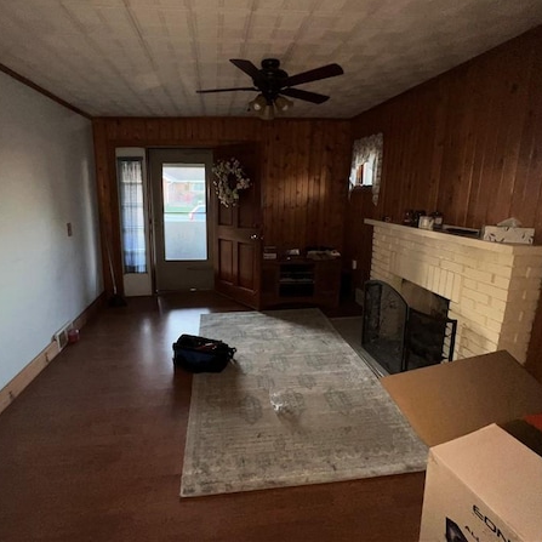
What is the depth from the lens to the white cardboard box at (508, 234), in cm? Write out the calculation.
Edge pixels: (481, 233), (534, 236)
Actual span across the view: about 29.7 cm
Span in pixels = sqrt((534 - 481)^2 + (236 - 233)^2) = 53 px
Focal length: about 320 px
Depth = focal length * actual span / span in pixels = 320 * 29.7 / 53 = 179.3 cm
